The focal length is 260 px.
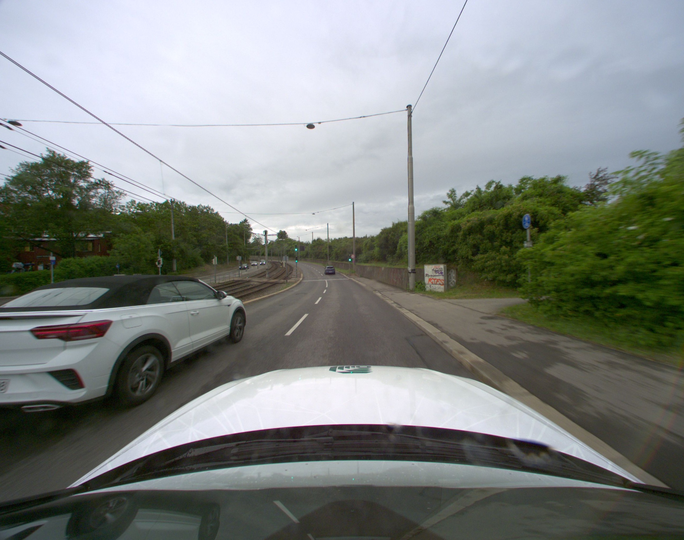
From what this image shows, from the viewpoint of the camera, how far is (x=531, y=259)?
6835mm

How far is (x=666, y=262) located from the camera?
14.0ft

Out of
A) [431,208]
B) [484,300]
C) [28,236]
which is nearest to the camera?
[484,300]

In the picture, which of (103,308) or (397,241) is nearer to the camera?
(103,308)

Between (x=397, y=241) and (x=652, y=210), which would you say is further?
(x=397, y=241)

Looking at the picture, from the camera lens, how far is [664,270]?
365cm

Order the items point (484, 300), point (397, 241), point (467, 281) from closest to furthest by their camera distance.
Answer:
point (484, 300) → point (467, 281) → point (397, 241)

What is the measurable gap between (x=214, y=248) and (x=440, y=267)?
51339 millimetres

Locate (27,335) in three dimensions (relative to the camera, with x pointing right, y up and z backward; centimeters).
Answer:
(-254, -53, -204)

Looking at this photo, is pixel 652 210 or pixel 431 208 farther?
pixel 431 208

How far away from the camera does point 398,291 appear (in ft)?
49.5

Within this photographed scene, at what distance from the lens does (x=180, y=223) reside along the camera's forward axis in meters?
42.0

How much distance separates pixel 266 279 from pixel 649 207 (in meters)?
33.2

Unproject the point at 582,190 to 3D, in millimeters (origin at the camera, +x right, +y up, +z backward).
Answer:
(12818, 4177, -13899)

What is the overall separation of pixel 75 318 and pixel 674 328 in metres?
7.49

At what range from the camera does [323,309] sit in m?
9.96

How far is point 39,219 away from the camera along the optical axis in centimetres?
3084

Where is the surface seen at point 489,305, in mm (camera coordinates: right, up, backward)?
(4785, -1221, -8551)

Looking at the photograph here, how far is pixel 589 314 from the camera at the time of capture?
19.1 feet

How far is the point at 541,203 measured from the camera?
1200cm

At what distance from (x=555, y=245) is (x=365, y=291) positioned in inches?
461

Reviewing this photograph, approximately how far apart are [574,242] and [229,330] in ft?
25.2

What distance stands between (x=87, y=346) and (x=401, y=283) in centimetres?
1617
